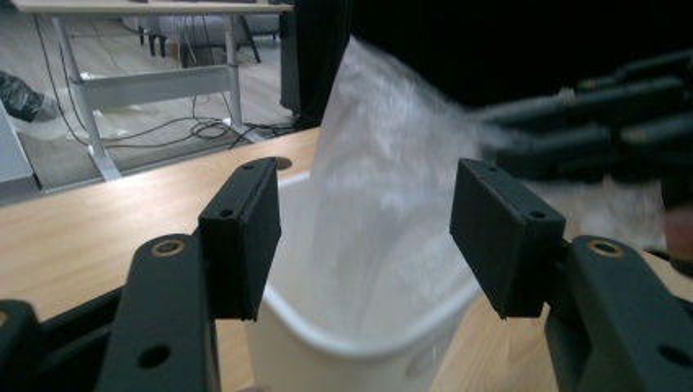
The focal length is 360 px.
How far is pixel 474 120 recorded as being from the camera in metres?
0.17

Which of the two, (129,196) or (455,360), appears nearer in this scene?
(455,360)

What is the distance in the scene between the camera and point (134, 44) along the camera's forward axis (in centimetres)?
365.0

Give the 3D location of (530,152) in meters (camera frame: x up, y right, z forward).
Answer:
(0.017, 0.071, 0.135)

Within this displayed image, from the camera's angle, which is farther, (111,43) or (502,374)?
(111,43)

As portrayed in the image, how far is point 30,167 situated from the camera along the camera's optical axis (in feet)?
4.80

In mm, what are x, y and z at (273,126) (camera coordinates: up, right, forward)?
(421, -439, 2147)

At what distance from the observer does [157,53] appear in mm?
3447

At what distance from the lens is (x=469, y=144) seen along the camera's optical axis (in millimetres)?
162

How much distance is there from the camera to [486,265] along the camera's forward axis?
0.09 metres

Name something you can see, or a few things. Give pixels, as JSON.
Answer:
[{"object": "bag", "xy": [384, 164]}]

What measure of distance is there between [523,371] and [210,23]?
306.4cm

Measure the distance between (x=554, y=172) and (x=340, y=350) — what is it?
0.10 m

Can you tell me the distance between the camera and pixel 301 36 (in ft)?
5.59

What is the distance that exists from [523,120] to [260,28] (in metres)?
3.72

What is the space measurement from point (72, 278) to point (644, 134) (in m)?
0.44

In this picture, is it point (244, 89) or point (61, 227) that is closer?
point (61, 227)

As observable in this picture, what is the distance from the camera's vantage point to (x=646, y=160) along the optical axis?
127 millimetres
